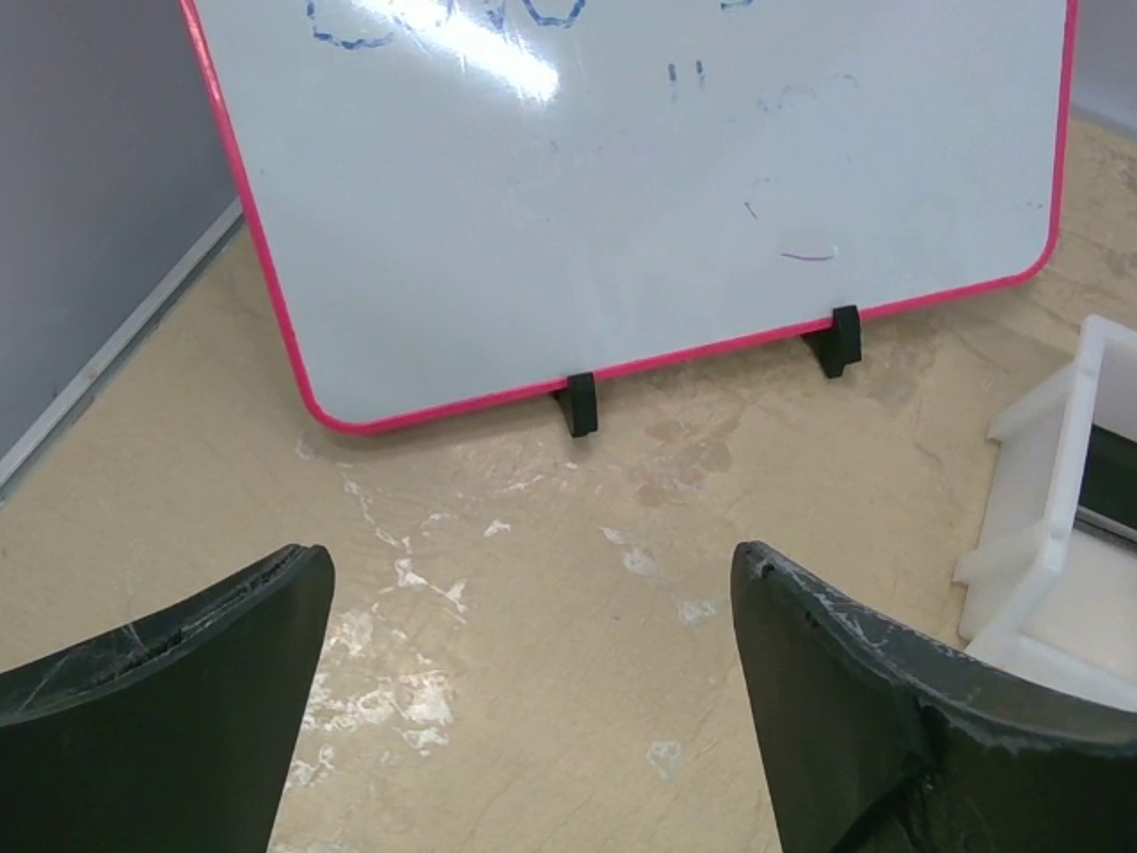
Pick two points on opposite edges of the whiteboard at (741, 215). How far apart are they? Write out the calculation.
Actual span ≈ 41.8 cm
Edges: (249, 215), (1056, 215)
Apparent span = 1056 - 249 = 807 px
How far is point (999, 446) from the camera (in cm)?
42.8
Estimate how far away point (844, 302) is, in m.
0.408
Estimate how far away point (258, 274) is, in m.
0.431
